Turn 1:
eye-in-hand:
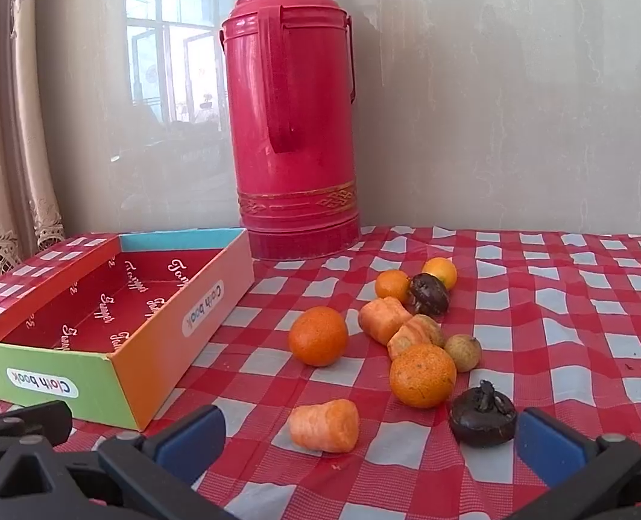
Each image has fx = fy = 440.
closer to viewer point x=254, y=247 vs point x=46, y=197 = point x=254, y=247
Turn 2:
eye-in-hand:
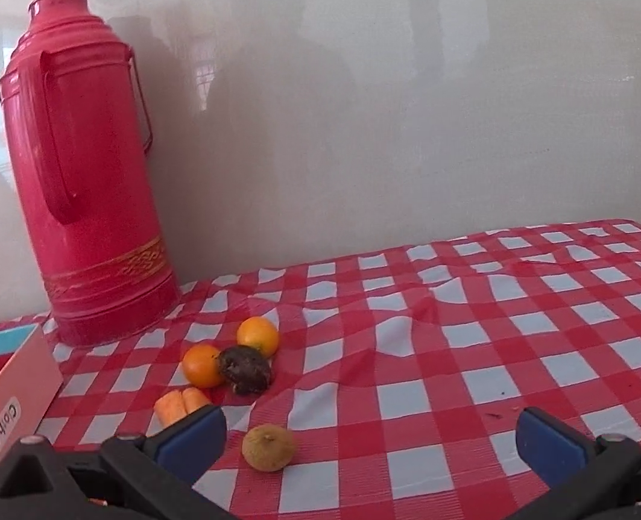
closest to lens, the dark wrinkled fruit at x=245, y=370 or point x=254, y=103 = the dark wrinkled fruit at x=245, y=370
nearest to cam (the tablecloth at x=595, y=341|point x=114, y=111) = the tablecloth at x=595, y=341
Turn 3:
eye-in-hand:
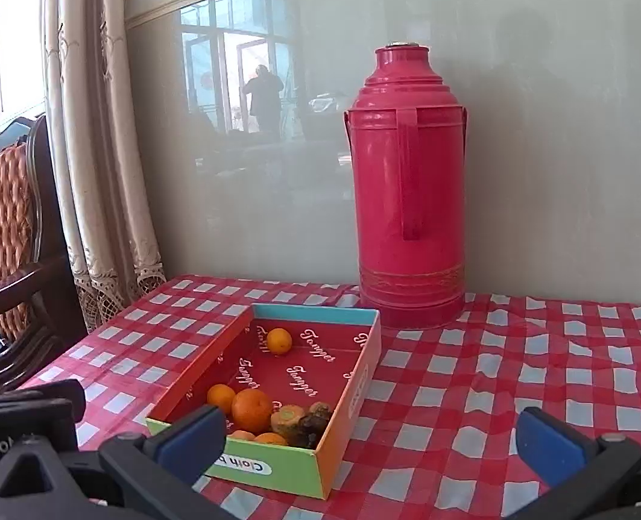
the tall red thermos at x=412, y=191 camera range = 49 centimetres
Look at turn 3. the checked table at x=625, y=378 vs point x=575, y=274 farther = point x=575, y=274
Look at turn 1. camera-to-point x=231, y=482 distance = 21 centimetres
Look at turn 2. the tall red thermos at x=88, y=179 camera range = 36 centimetres
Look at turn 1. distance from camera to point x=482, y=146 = 54 centimetres
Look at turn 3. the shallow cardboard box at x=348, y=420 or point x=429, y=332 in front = the shallow cardboard box at x=348, y=420
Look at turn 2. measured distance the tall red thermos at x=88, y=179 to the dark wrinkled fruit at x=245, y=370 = 23 centimetres
